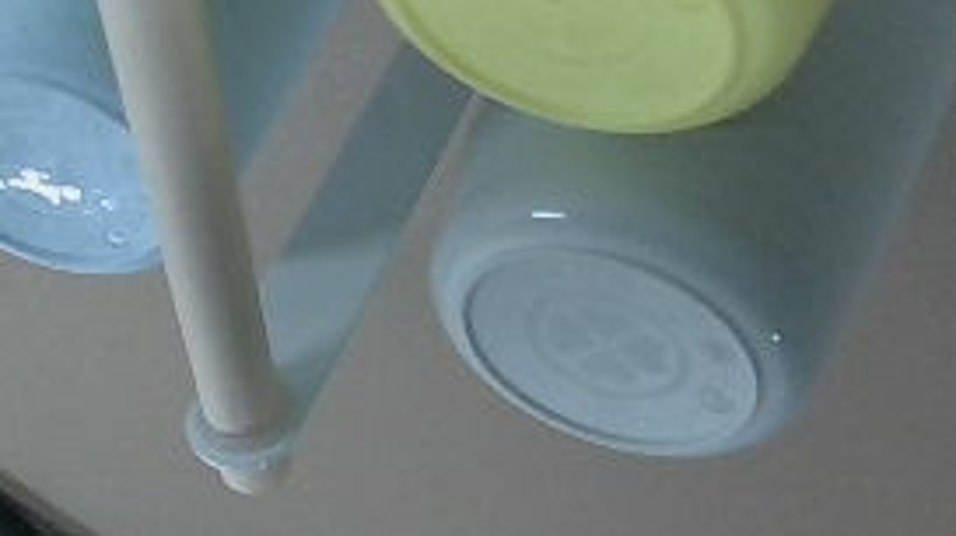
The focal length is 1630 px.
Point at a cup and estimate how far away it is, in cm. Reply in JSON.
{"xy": [646, 292], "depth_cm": 22.1}
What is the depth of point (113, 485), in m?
0.709
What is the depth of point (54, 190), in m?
0.265
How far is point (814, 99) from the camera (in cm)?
22.5
